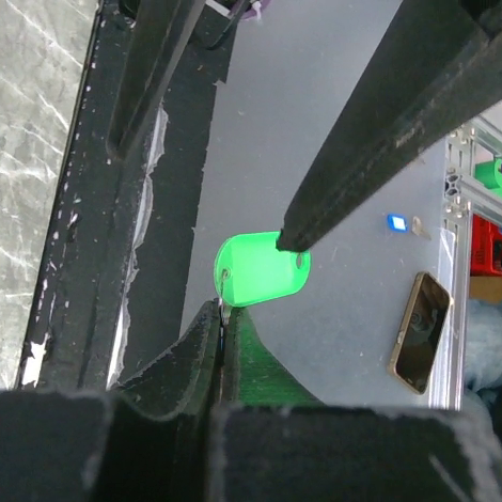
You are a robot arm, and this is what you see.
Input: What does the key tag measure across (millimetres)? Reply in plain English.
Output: From the image, the width of the key tag is estimated at 21 mm.
